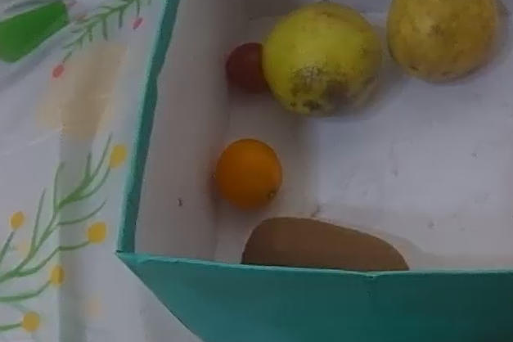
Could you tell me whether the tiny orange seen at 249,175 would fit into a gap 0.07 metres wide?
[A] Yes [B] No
A
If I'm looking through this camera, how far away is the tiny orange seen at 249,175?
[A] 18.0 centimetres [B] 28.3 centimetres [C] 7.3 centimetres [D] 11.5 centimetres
B
